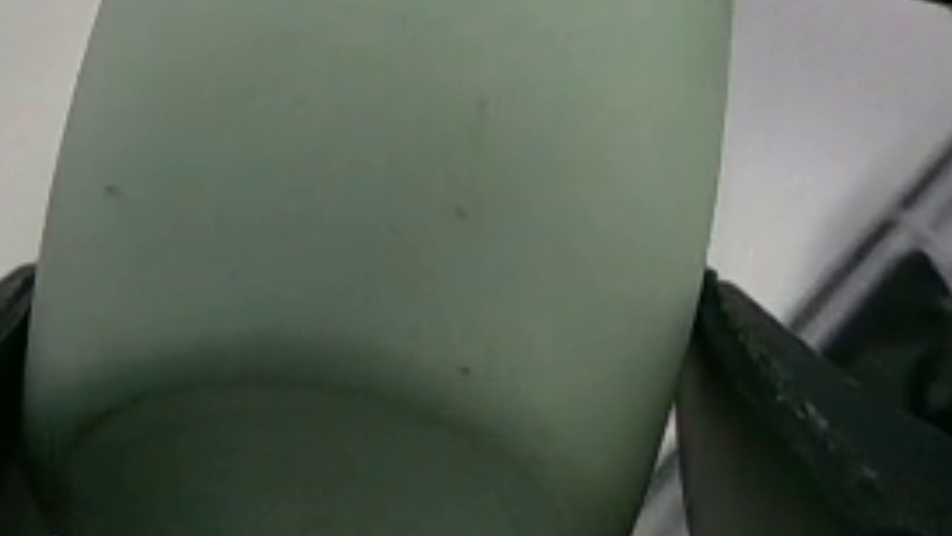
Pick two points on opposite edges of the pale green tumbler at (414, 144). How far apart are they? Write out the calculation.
Real size ≈ 5.8 cm
Edges: (87, 62), (708, 218)
Apparent size = √((708 − 87)² + (218 − 62)²) = 640 px
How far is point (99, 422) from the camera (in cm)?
10.8
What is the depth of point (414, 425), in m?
0.105
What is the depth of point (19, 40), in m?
0.514
